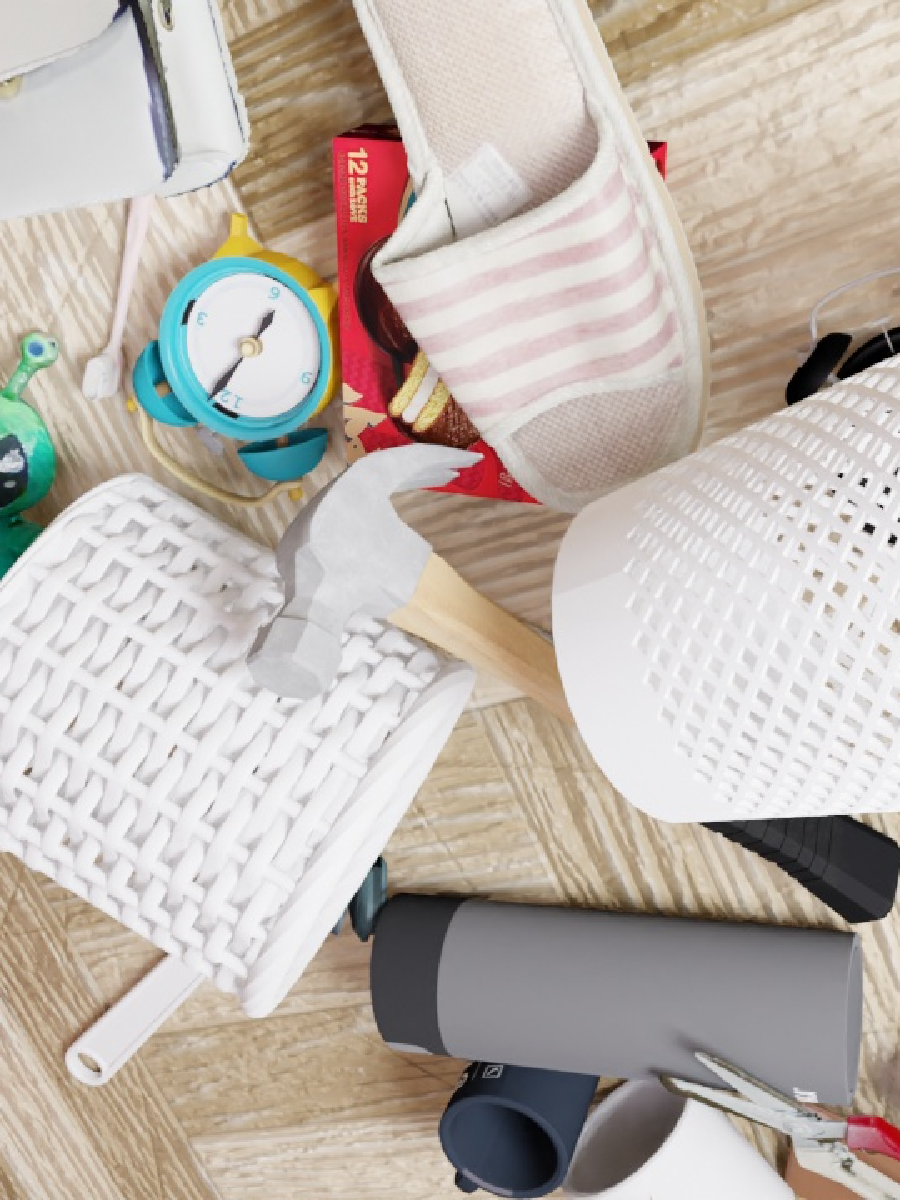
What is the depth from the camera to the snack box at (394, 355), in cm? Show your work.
Edge pixels: (336, 134), (468, 497)
Actual size across the line of sight: about 16.7 cm
Size in pixels = sqrt((468 - 336)^2 + (497 - 134)^2) = 386 px
Focal length: about 1530 px
Distance from the camera = focal length * actual size / size in pixels = 1530 * 16.7 / 386 = 66.2 cm
